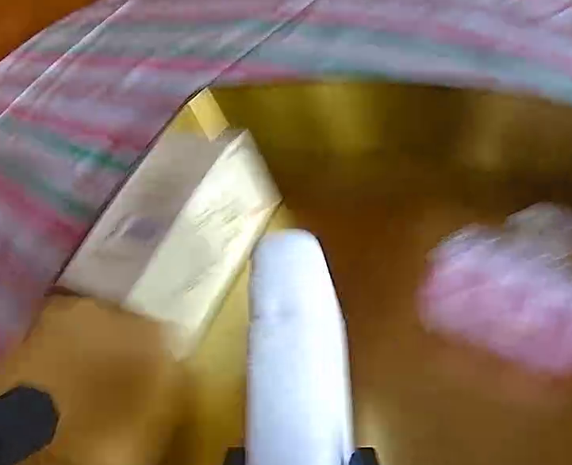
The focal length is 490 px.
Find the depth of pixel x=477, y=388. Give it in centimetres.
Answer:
The depth is 17.1 centimetres.
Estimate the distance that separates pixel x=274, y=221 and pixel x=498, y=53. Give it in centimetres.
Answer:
approx 19.5 centimetres
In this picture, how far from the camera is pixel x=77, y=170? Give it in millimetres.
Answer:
It's 370 millimetres away.
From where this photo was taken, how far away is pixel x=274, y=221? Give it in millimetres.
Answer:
Approximately 259 millimetres.
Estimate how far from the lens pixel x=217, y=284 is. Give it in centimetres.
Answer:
It's 23.1 centimetres away.
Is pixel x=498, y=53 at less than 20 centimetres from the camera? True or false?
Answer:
false
